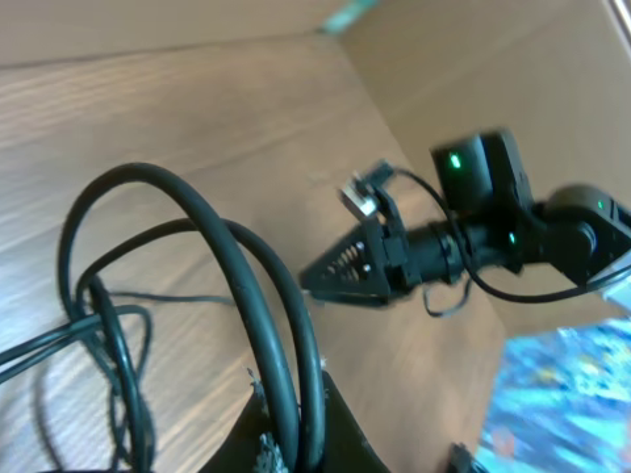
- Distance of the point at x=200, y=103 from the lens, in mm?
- Depth: 576mm.
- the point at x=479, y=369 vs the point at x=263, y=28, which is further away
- It's the point at x=479, y=369.
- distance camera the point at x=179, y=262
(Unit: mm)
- I'd say 467mm.
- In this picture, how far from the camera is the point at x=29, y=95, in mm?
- 414mm from the camera.
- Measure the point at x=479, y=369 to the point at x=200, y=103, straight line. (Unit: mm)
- About 715mm, straight-line.
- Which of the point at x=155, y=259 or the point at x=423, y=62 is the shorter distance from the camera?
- That's the point at x=155, y=259.
